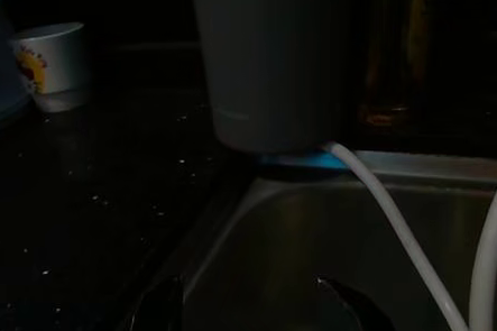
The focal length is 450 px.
The breadth of the cup at column 53, row 63 is about 3 inches.
The distance from the camera to the cup at column 53, row 63 is 19 inches.
